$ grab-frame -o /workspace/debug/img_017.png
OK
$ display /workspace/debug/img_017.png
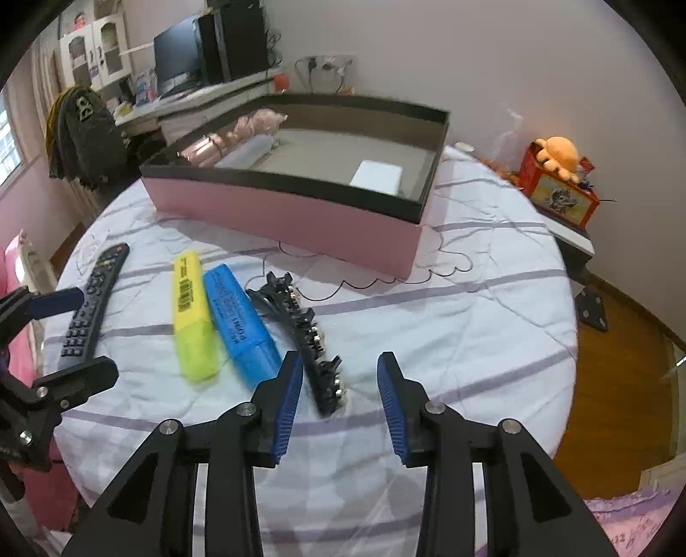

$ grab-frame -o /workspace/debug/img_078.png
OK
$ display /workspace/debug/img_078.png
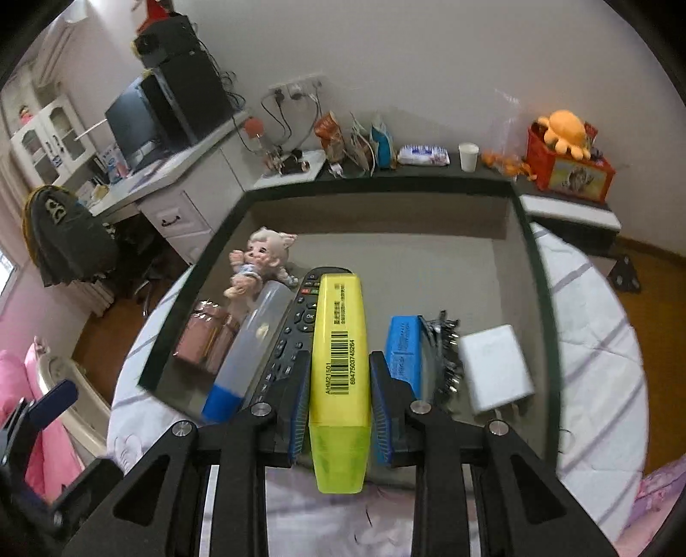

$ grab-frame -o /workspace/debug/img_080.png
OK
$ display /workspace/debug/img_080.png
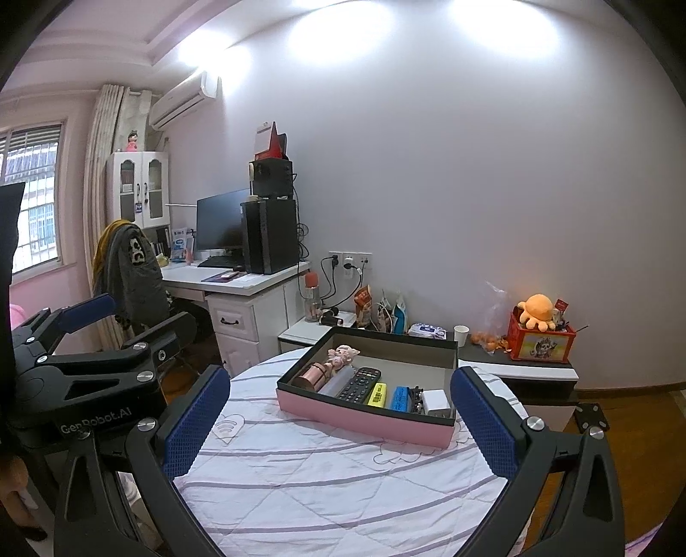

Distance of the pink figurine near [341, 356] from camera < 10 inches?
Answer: No.
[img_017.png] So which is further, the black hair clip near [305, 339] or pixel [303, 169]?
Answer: Pixel [303, 169], it's more distant.
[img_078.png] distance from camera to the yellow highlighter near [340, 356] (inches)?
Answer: 5 inches or so.
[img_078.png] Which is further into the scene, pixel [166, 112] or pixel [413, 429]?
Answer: That's pixel [166, 112].
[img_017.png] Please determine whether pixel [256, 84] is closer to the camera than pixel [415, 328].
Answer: No.
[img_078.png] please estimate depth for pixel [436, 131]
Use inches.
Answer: The depth is 33 inches.
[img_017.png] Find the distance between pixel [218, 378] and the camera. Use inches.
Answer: About 5 inches from the camera.
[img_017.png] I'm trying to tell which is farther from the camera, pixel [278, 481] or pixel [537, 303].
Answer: My answer is pixel [537, 303].
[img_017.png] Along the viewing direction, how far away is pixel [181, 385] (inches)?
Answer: I'd say 5 inches.
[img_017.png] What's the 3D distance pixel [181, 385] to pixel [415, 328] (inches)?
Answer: Just about 6 inches.
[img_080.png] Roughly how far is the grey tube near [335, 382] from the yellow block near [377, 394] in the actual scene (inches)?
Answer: Around 3 inches, point to point.
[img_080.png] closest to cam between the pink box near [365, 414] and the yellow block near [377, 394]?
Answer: The pink box, I think.
